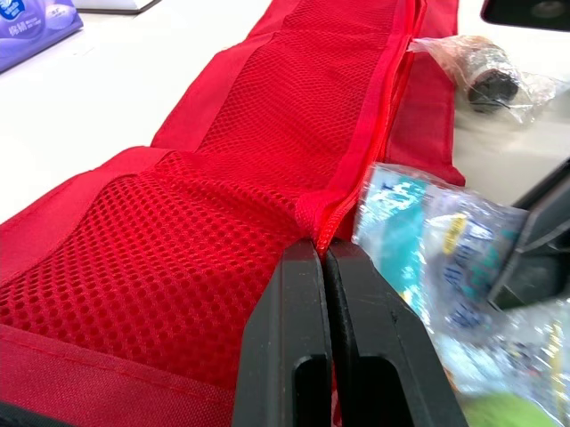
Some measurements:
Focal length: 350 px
Length of the straight line joining pixel (x=137, y=271) and pixel (x=318, y=67)?
[A] 16.1 centimetres [B] 29.4 centimetres
-> [A] 16.1 centimetres
Work out which of pixel (x=215, y=92) and pixel (x=49, y=387) is closer to the camera.
[A] pixel (x=215, y=92) [B] pixel (x=49, y=387)
-> [B] pixel (x=49, y=387)
i need the depth for pixel (x=318, y=67)
[A] 10.4 centimetres [B] 21.3 centimetres [C] 5.1 centimetres
-> [B] 21.3 centimetres
Please give distance of pixel (x=409, y=334) from pixel (x=337, y=60).
[A] 11.6 centimetres [B] 19.6 centimetres
-> [B] 19.6 centimetres
what depth is pixel (x=409, y=334) at
[A] 9.5 centimetres [B] 6.1 centimetres
-> [B] 6.1 centimetres
Give the depth of pixel (x=229, y=288) relative to the camera.
[A] 10.7 centimetres [B] 6.5 centimetres
-> [A] 10.7 centimetres
Identify whichever of pixel (x=337, y=60) and pixel (x=137, y=271) lies farther from the camera.
[A] pixel (x=137, y=271) [B] pixel (x=337, y=60)
-> [B] pixel (x=337, y=60)
how far is it pixel (x=215, y=92) to pixel (x=229, y=288)
[A] 14.7 centimetres [B] 9.8 centimetres
-> [A] 14.7 centimetres
